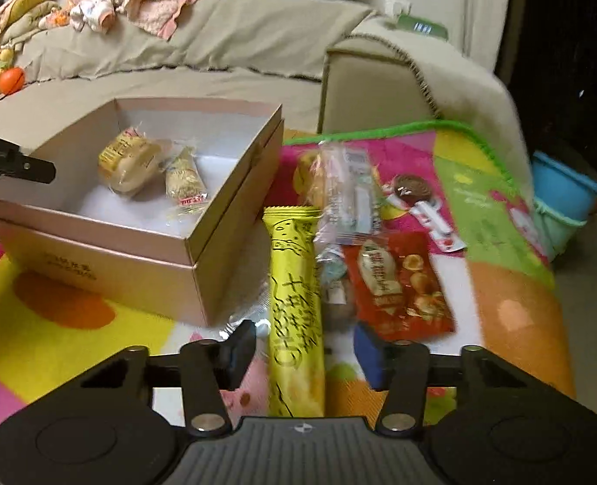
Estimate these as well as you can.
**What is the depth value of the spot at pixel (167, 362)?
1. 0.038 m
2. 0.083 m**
2

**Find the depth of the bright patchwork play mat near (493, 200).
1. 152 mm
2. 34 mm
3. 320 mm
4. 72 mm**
3

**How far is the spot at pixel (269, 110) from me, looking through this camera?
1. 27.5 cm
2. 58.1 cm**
1

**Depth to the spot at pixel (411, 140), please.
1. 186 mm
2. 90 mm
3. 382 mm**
3

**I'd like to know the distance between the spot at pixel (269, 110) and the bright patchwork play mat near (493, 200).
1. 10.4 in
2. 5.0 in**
1

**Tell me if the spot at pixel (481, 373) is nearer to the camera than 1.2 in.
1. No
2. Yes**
1

